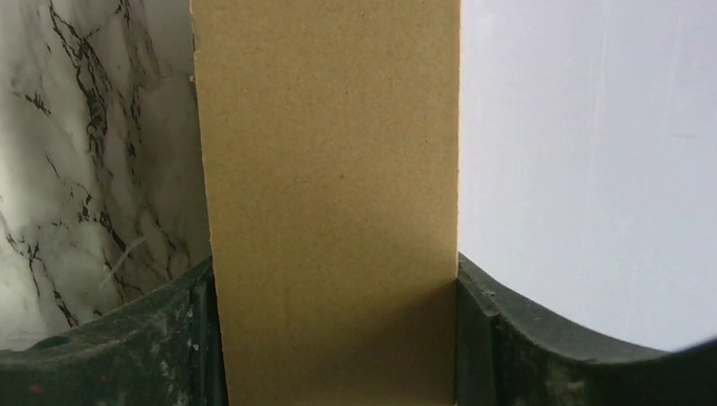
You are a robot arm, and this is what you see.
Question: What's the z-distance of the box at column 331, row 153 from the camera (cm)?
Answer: Approximately 10.1 centimeters.

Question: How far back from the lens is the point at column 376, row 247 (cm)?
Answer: Depth: 10.7 centimeters.

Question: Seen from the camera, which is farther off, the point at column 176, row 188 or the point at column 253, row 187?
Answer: The point at column 176, row 188 lies farther out.

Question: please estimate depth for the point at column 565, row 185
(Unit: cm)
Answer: Around 53.4 centimeters.

